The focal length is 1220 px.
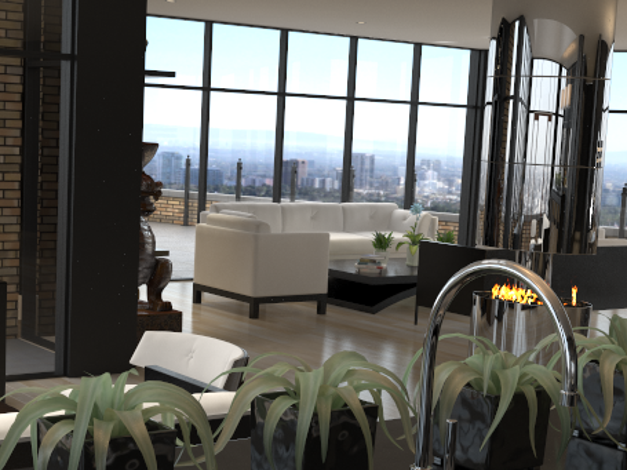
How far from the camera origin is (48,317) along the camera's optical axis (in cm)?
770

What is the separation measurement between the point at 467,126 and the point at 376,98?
1.53 m

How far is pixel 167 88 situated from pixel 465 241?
185 inches

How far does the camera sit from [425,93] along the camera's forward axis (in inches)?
584

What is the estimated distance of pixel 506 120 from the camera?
849cm

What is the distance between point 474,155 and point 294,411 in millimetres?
13665

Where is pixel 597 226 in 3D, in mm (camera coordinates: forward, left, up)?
(8427, -1941, 51)

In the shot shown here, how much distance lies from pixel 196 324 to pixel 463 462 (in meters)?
8.08

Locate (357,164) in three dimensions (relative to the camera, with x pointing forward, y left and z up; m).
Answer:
(14.30, -0.51, 0.81)

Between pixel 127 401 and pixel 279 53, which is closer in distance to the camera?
pixel 127 401

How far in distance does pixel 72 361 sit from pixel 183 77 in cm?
559

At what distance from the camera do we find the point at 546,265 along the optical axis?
859 centimetres

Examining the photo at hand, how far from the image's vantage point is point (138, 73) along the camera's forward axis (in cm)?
782

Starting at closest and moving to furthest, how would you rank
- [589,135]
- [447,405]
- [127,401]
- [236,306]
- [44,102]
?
[127,401]
[447,405]
[44,102]
[589,135]
[236,306]

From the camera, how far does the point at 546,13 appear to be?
8275mm

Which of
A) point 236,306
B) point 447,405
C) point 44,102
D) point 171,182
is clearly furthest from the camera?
point 171,182

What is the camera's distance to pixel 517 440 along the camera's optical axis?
2105 millimetres

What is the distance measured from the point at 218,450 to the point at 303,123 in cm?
1199

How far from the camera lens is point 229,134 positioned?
13.2 metres

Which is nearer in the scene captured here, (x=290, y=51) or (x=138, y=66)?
(x=138, y=66)

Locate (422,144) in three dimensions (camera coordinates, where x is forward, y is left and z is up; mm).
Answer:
(14879, -1313, 1093)

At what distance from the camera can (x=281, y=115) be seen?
44.3 feet
